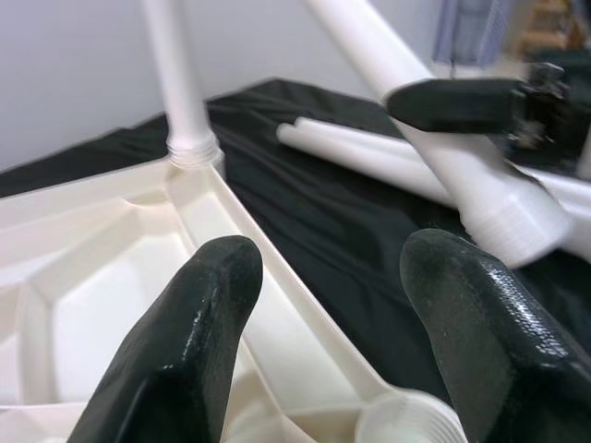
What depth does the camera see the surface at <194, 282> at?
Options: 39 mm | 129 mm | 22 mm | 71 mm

71 mm

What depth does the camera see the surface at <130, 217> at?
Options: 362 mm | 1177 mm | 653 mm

362 mm

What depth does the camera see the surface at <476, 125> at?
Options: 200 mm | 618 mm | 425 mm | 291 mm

200 mm

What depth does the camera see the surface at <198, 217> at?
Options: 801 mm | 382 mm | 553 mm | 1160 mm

382 mm

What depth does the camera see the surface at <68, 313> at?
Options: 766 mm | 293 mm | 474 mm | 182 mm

293 mm

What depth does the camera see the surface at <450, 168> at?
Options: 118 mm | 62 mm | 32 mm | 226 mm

226 mm

